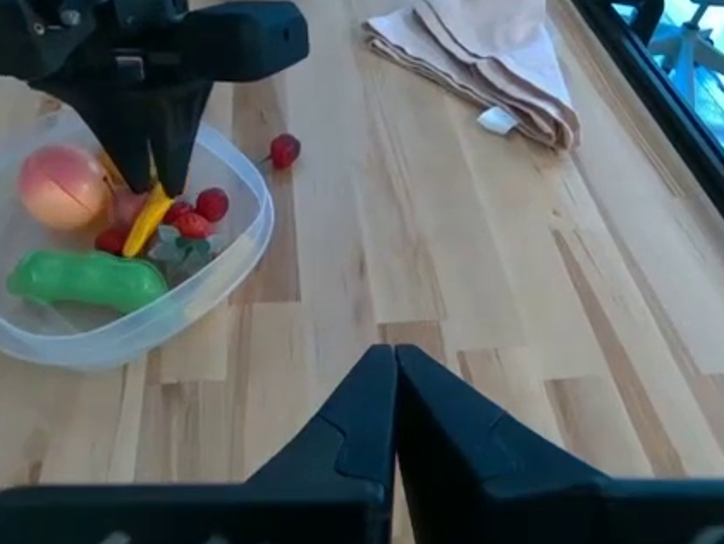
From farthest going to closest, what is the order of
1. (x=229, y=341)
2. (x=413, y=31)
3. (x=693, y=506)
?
1. (x=413, y=31)
2. (x=229, y=341)
3. (x=693, y=506)

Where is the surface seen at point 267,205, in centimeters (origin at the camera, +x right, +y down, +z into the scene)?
(-5.5, -3.8, 32.5)

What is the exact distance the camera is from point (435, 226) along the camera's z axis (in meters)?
0.38

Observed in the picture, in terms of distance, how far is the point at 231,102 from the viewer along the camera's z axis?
44.4 centimetres

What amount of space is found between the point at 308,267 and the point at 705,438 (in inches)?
9.58

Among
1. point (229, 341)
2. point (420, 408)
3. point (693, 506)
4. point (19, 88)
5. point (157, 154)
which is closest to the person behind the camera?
point (693, 506)

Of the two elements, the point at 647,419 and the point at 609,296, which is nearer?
the point at 647,419

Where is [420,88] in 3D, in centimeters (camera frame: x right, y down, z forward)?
(4.9, -15.5, 47.7)

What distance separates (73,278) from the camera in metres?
0.29

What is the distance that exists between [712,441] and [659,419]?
0.03m

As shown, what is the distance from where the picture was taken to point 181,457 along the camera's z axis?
0.895 feet

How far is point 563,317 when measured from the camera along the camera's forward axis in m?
0.35

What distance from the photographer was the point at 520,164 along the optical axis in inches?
16.89

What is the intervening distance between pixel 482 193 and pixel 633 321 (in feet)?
0.43

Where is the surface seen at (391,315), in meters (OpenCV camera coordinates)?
(0.017, 0.026, 0.336)

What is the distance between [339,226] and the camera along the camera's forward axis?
374mm

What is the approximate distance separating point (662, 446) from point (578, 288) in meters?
0.10

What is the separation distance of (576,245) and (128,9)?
0.30 metres

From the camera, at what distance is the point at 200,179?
35.4cm

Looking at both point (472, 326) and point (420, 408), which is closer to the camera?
point (420, 408)

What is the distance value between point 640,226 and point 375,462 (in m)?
0.40

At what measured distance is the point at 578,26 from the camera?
563 millimetres

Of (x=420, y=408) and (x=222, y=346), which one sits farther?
(x=222, y=346)
